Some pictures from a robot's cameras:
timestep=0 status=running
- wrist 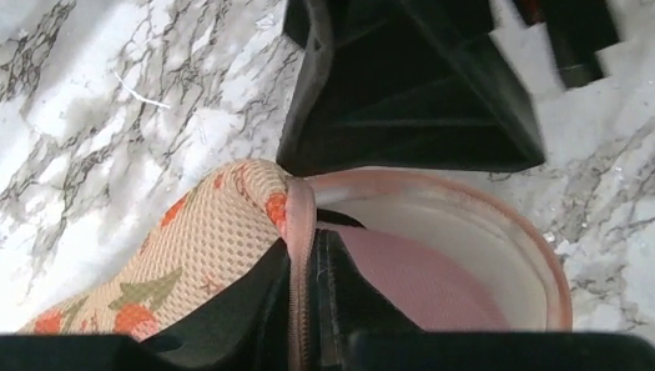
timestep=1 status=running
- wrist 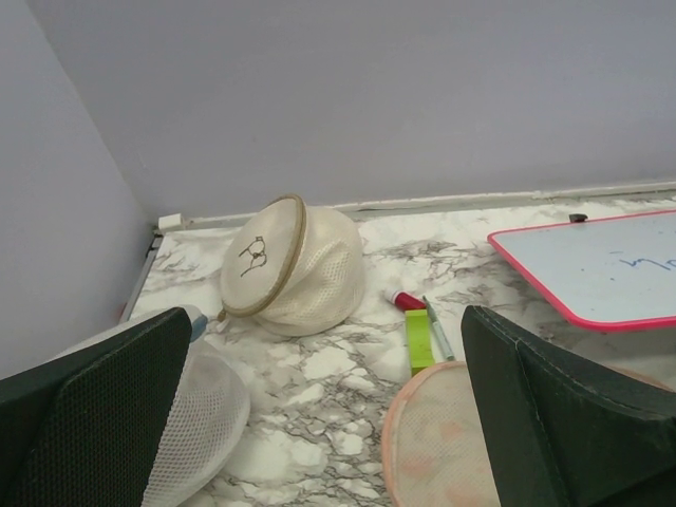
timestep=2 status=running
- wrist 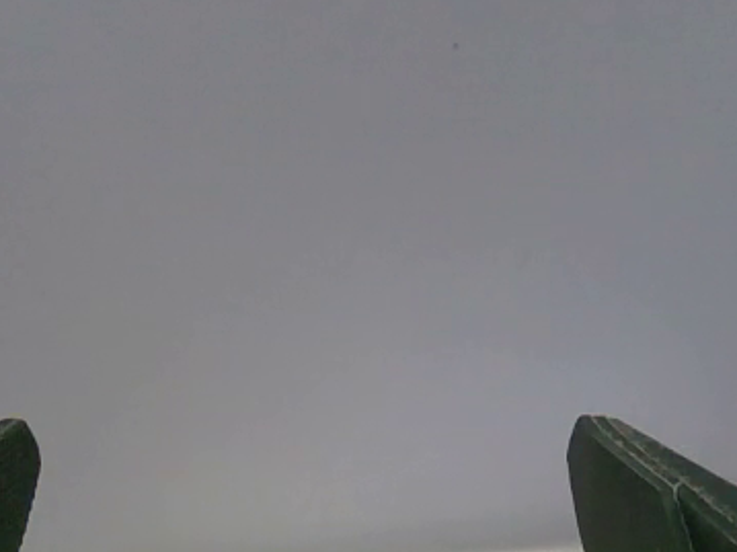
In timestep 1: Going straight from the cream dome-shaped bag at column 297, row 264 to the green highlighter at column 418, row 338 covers 6.2in.
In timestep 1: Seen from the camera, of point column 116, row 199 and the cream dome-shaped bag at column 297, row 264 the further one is point column 116, row 199.
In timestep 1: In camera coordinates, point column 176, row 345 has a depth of 5.4in.
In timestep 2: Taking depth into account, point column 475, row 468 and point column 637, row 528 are 28.9in apart.
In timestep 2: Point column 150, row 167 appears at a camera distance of 24.6in.
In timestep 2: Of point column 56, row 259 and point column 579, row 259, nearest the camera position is point column 56, row 259.
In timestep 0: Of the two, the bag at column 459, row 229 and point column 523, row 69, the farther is point column 523, row 69.
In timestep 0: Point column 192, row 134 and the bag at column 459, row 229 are 6.5in apart.
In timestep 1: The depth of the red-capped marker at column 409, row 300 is 21.2in.
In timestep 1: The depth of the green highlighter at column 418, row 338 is 20.0in.
